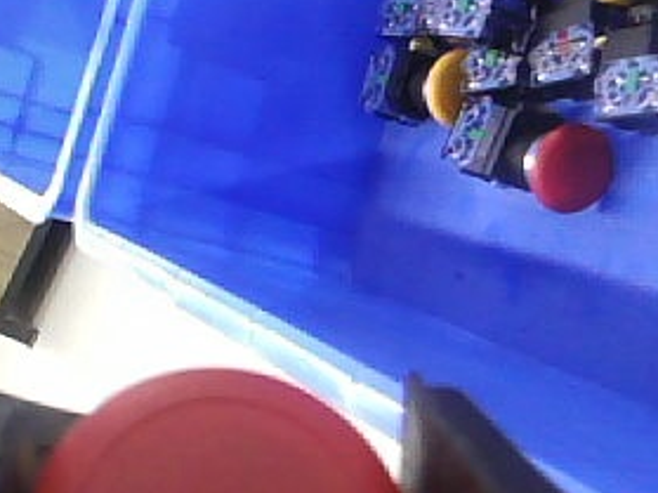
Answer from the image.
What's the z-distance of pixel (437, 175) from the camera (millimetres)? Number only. 601
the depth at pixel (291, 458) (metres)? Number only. 0.103
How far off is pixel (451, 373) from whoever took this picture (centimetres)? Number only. 42.3
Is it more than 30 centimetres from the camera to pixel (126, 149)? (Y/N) Y
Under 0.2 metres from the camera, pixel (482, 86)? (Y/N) N
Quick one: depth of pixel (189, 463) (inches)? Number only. 4.0
